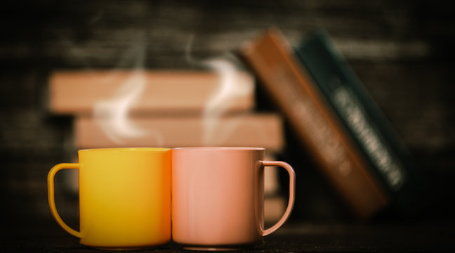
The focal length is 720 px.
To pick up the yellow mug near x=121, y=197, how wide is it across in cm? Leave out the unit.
7.7
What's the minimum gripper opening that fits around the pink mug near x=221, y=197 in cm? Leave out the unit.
8.0
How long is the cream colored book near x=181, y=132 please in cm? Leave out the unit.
22.3
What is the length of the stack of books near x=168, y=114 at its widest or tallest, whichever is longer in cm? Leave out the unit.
25.8
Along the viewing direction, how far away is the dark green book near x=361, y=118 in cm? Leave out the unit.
76.7
